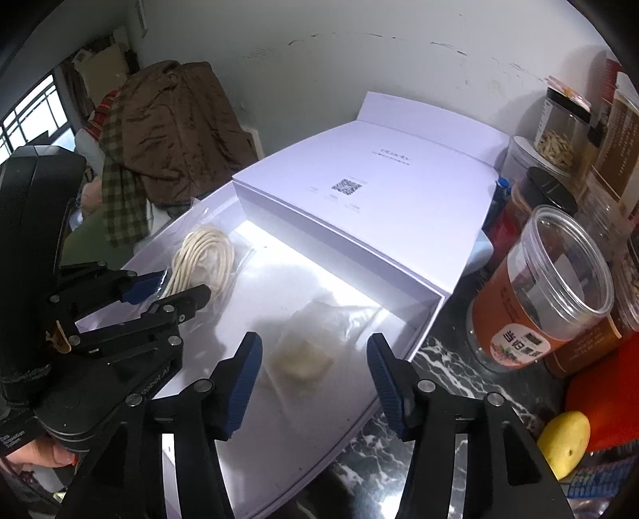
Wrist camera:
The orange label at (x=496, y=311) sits 135 millimetres from the camera.
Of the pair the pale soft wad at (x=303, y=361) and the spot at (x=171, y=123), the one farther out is the spot at (x=171, y=123).
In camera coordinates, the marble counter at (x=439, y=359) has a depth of 168 millimetres.
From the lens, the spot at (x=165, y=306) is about 122 millimetres away.
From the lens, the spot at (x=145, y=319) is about 105 millimetres away.
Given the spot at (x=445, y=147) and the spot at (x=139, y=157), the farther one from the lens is the spot at (x=139, y=157).
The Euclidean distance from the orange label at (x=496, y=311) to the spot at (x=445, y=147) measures 227 millimetres.
